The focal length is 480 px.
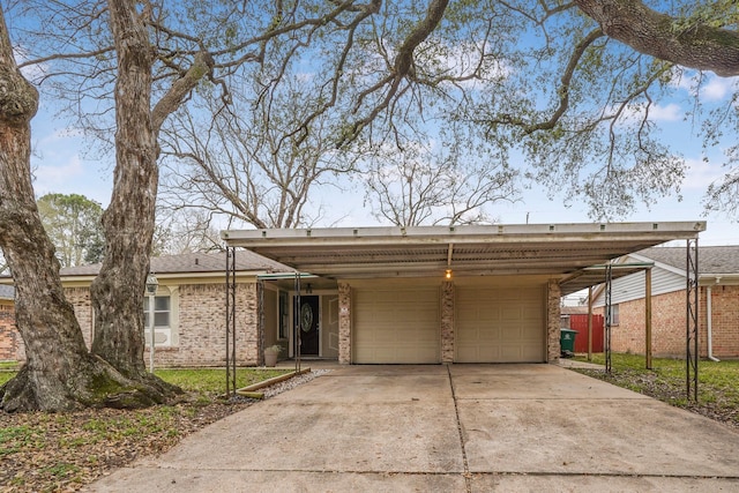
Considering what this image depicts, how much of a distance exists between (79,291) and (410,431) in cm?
1220

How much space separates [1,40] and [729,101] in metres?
11.1

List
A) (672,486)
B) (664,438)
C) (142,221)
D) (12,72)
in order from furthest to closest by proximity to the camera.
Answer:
(142,221), (12,72), (664,438), (672,486)

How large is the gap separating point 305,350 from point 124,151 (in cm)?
927

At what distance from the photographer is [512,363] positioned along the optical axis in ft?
41.4

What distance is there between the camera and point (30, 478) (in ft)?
12.5

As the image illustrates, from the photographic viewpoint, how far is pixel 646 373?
34.3 feet

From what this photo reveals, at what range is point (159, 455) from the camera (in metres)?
4.47

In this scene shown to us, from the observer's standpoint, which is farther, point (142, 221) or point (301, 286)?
point (301, 286)

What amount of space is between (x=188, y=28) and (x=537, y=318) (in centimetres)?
1071

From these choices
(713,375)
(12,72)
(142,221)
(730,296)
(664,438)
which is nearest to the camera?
(664,438)

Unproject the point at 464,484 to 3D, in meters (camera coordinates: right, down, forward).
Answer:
(0.71, 1.78, 3.60)

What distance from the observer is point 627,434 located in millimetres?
4996

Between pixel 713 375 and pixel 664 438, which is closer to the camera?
pixel 664 438

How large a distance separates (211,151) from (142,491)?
56.8 ft

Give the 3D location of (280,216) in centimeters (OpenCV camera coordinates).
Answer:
(-394, -132, 2119)

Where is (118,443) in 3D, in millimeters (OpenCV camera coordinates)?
(-2518, 1979, 4828)

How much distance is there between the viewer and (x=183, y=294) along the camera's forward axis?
1334 centimetres

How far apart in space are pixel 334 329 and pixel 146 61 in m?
9.51

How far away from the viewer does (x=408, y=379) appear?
31.5 feet

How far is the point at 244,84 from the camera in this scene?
1162 cm

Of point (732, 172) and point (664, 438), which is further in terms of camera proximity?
point (732, 172)

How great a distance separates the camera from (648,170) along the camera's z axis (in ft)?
34.9
